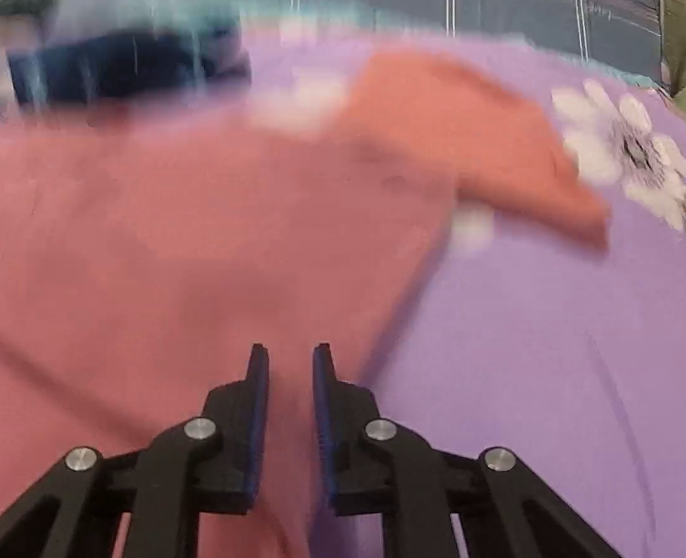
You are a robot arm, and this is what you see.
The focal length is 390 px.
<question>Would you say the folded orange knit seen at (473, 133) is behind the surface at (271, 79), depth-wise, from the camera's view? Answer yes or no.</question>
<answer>no</answer>
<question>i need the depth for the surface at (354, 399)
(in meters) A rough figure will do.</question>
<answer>0.09</answer>
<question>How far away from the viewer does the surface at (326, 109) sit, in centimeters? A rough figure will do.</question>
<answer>24</answer>
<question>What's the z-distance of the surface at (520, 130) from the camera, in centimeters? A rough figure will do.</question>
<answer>27</answer>
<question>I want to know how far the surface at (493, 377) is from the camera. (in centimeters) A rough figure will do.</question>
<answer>14</answer>
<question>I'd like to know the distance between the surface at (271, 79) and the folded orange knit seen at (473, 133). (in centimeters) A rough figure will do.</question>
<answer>17</answer>
